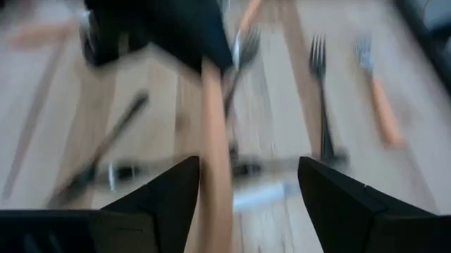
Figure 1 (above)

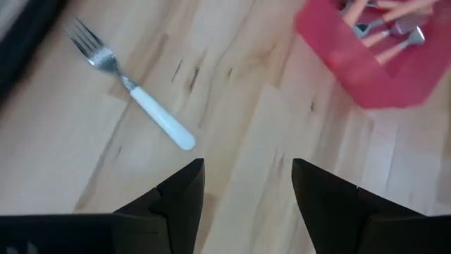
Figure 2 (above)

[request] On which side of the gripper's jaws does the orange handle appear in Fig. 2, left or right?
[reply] right
